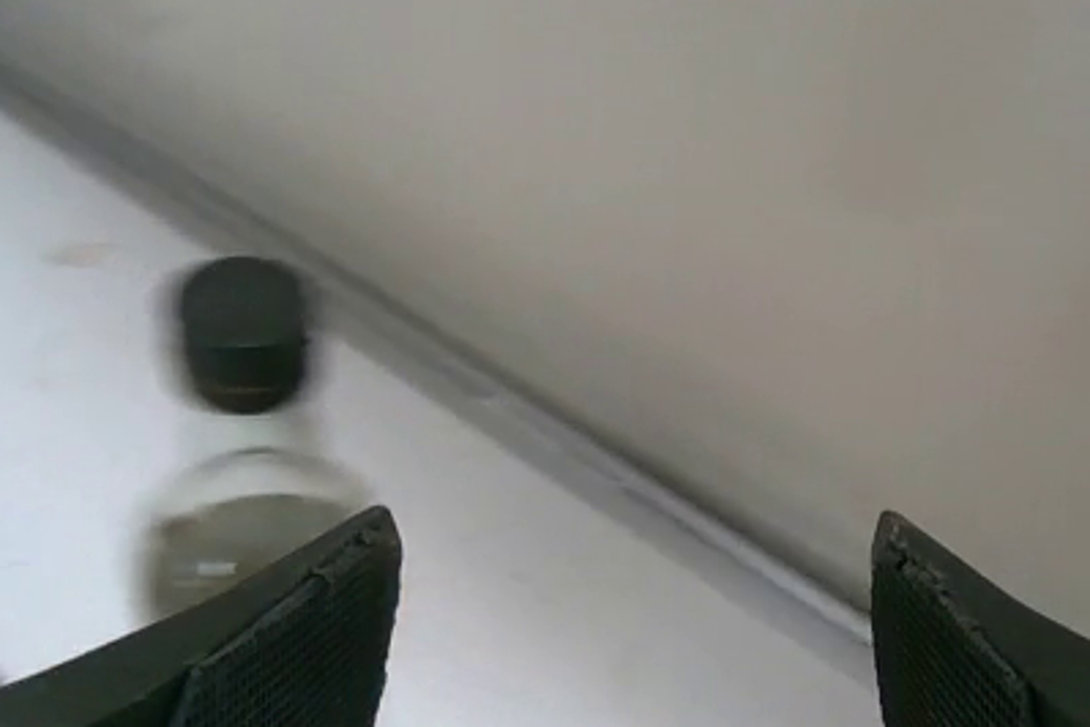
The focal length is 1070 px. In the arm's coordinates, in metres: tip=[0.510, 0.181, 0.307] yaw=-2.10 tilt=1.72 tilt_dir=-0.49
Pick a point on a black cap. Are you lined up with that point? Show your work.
Black cap: at (241, 304)
Where the gripper would land, going straight down: below the picture
Gap right in the picture ≈ -0.080 m
Gap up in the picture ≈ 0.084 m
Picture right, in the arm's axes = (cos(yaw), sin(yaw)) = (cos(-2.10), sin(-2.10)) = (-0.505, -0.863)
Picture up, in the arm's axes = (-sin(yaw), cos(yaw)) = (0.863, -0.505)
Move = gap right × picture right + gap up × picture up = -0.080 × (-0.505, -0.863) + 0.084 × (0.863, -0.505) = (0.113, 0.027) m
Goal = tip + move = (0.510, 0.181) + (0.113, 0.027) = (0.623, 0.208) m
Distance to move = √(0.113² + 0.027²) = 0.116 m
Lined up (within 0.02 m)? 0.116 ≥ 0.02, so no
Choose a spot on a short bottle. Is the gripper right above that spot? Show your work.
Short bottle: at (258, 490)
Where the gripper would land, going straight down: below the picture
Gap right in the picture ≈ -0.079 m
Gap up in the picture ≈ 0.085 m
Picture right, in the arm's axes = (cos(yaw), sin(yaw)) = (cos(-2.10), sin(-2.10)) = (-0.505, -0.863)
Picture up, in the arm's axes = (-sin(yaw), cos(yaw)) = (0.863, -0.505)
Move = gap right × picture right + gap up × picture up = -0.079 × (-0.505, -0.863) + 0.085 × (0.863, -0.505) = (0.113, 0.025) m
Goal = tip + move = (0.510, 0.181) + (0.113, 0.025) = (0.623, 0.206) m
Distance to move = √(0.113² + 0.025²) = 0.116 m
Lined up (within 0.02 m)? 0.116 ≥ 0.02, so no
